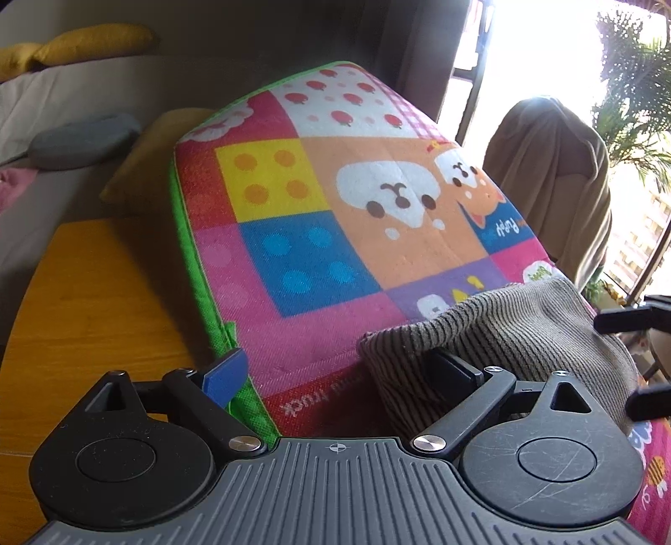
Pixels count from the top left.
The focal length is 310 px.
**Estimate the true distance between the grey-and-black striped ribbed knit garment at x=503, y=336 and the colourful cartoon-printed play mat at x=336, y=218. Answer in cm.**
20.4

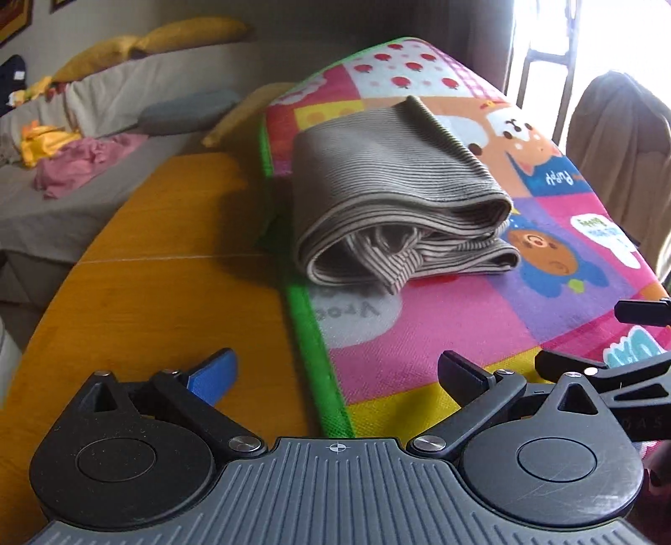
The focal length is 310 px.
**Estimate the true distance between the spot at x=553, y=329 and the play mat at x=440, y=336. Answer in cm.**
9.6

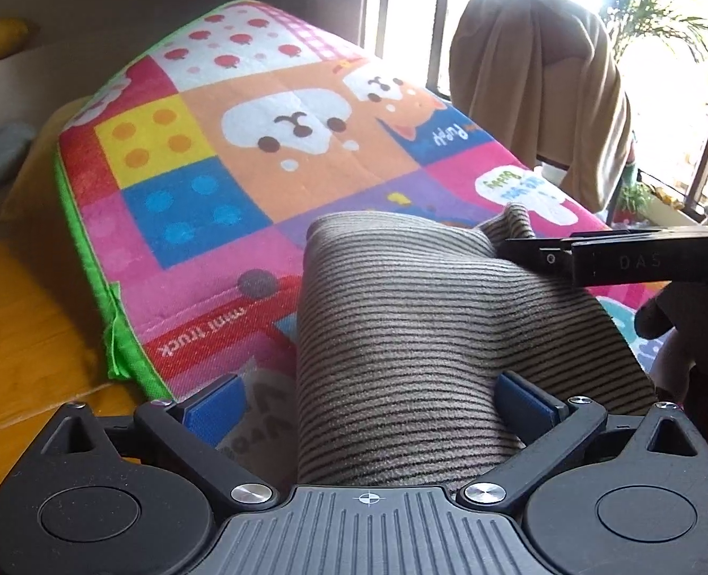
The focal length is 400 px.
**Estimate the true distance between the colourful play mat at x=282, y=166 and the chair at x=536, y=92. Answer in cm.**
91.7

